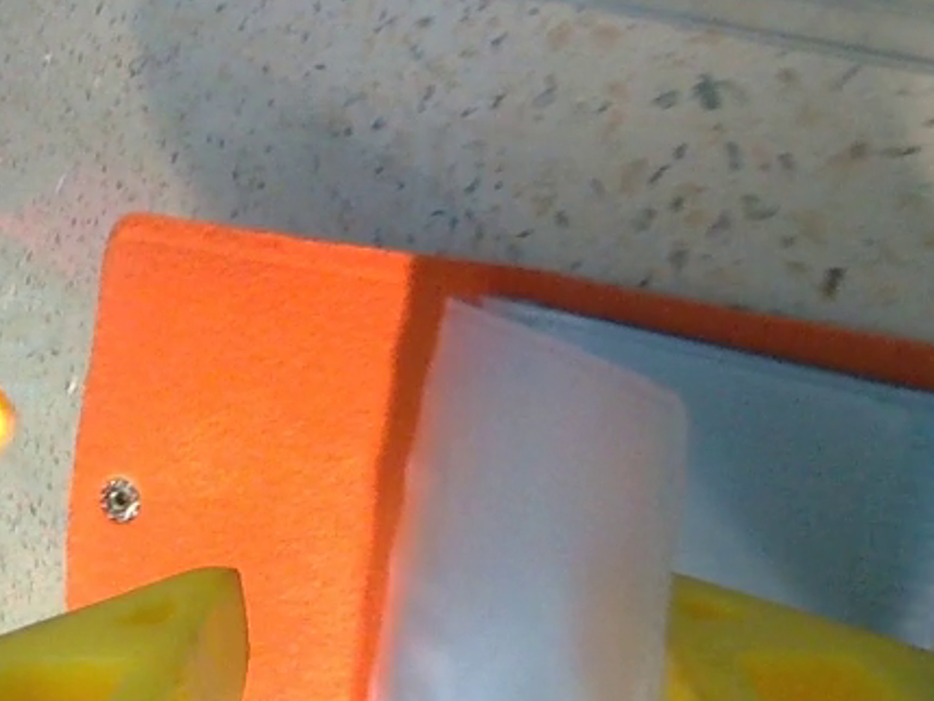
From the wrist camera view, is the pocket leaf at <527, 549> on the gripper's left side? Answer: no
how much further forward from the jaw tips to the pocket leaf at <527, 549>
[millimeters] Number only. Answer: 13
